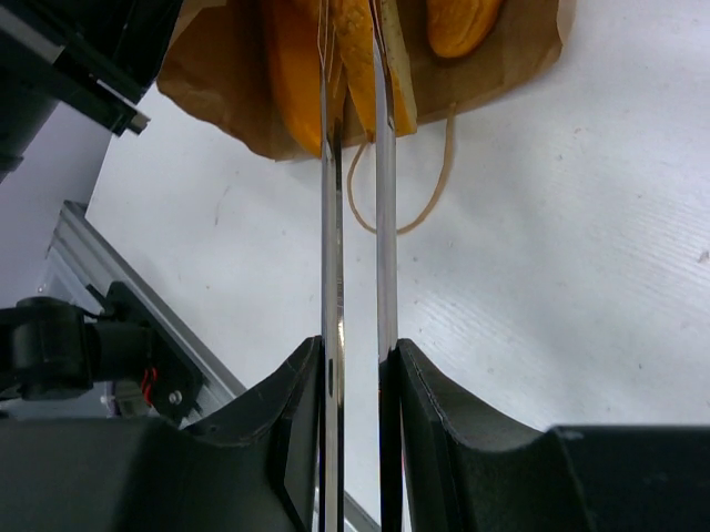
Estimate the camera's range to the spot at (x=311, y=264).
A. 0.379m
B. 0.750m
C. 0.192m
A
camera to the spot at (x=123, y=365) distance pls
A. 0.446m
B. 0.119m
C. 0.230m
A
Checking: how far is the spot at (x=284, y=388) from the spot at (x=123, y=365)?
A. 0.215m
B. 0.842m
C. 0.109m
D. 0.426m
D
